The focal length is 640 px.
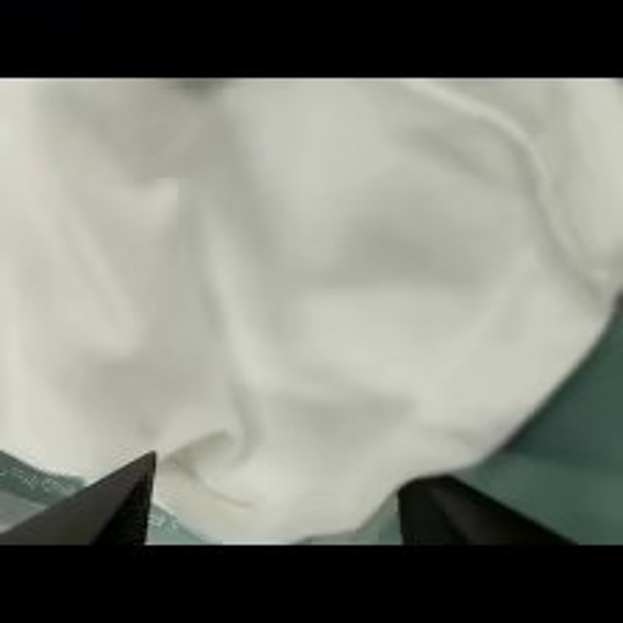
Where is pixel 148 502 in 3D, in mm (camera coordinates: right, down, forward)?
(-36, 46, 187)

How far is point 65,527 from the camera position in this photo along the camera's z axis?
0.139m

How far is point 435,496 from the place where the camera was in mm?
162

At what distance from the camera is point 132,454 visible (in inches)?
10.26

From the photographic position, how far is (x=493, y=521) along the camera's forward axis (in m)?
0.143

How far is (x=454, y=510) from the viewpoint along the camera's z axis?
0.152 m

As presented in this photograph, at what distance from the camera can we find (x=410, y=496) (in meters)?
0.181

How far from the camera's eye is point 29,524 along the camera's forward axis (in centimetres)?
14.1

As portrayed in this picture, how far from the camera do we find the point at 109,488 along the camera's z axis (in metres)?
0.164

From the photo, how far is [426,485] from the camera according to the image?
0.168 meters
